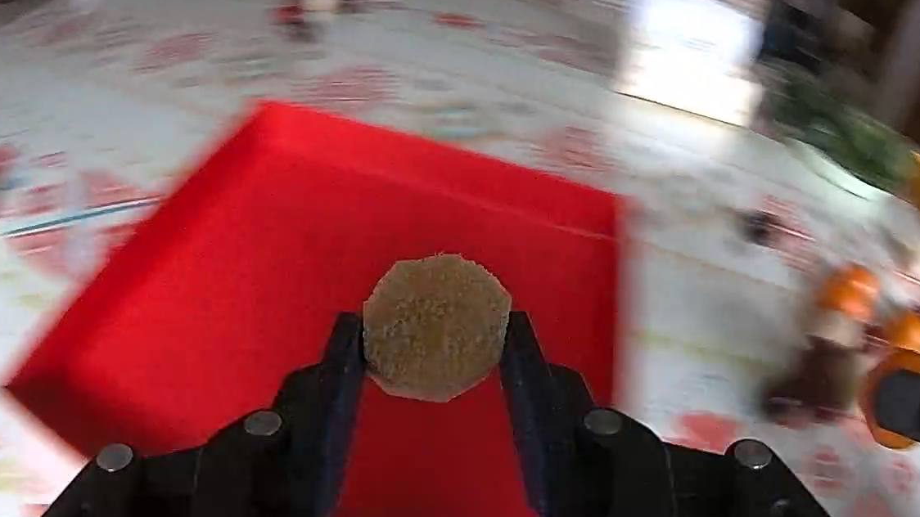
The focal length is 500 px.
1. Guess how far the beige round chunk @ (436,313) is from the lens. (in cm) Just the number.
11.3
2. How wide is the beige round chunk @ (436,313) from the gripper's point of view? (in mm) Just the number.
33
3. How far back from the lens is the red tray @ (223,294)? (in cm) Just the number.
23.0
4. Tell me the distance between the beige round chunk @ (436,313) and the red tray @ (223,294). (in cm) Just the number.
15.8
